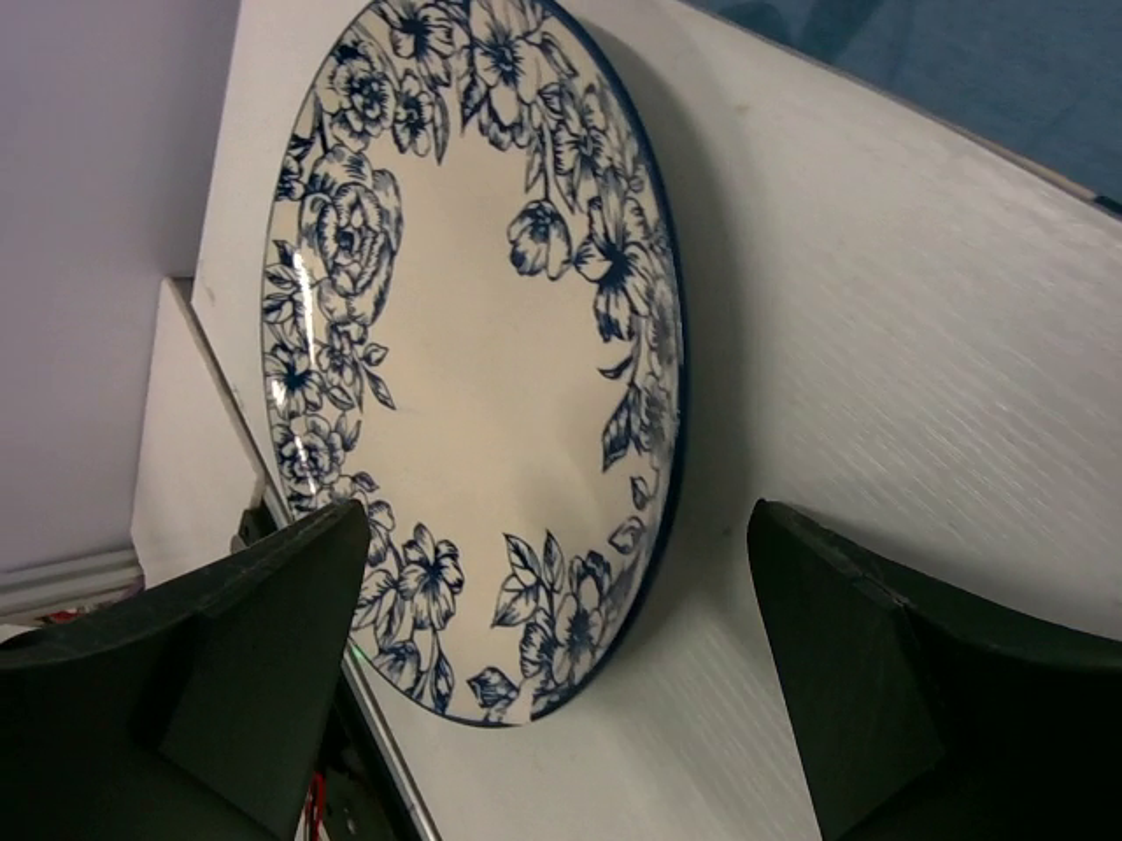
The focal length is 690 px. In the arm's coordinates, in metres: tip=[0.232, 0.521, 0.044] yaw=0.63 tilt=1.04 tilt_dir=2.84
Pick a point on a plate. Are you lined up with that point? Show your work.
Plate: pixel (474, 342)
Going straight down, the gripper lands at: (627, 497)
Offset right in the image ≈ -0.070 m
Offset up in the image ≈ 0.038 m
Image right, in the arm's axes = (cos(yaw), sin(yaw)) = (cos(0.63), sin(0.63)) = (0.808, 0.589)
Image up, in the arm's axes = (-sin(yaw), cos(yaw)) = (-0.589, 0.808)
Move = offset right × image right + offset up × image up = -0.070 × (0.808, 0.589) + 0.038 × (-0.589, 0.808) = (-0.079, -0.011) m
New position = tip + move = (0.232, 0.521) + (-0.079, -0.011) = (0.153, 0.510) m
Length of the move = √((-0.079)² + (-0.011)²) = 0.080 m
Lined up (within 0.02 m)? 0.080 ≥ 0.02, so no
